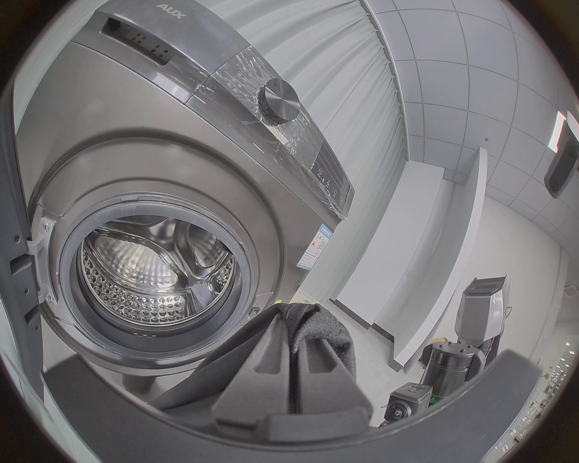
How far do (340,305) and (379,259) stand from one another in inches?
35.98

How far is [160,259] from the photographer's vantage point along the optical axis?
40.8cm

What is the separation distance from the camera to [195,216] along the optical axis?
17.4 centimetres

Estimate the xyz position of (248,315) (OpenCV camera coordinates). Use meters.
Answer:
(-0.091, 0.187, 0.315)

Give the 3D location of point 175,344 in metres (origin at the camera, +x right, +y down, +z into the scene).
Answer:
(-0.244, 0.242, 0.241)

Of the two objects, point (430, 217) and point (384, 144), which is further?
point (430, 217)

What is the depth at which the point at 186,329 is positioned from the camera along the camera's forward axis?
0.930 feet

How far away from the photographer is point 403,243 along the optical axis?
2.04m

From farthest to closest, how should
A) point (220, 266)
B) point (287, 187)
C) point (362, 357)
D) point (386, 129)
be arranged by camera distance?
point (386, 129) > point (362, 357) > point (220, 266) > point (287, 187)

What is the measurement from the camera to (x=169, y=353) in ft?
0.70

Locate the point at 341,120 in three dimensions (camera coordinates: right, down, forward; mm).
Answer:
(368, -788, 942)

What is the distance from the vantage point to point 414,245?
6.387ft

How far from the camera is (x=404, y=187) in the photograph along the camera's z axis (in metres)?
2.27

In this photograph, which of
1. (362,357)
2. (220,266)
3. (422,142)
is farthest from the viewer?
(422,142)

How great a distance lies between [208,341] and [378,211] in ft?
7.79

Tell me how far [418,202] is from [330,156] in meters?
2.72

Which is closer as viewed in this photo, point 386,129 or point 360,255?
point 386,129

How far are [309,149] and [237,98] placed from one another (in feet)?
0.43

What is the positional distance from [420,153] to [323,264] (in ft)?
8.85

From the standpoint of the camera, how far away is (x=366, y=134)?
120.6 centimetres

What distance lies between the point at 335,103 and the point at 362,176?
0.76m

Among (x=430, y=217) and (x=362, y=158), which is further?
(x=430, y=217)

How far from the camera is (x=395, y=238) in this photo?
2114 millimetres
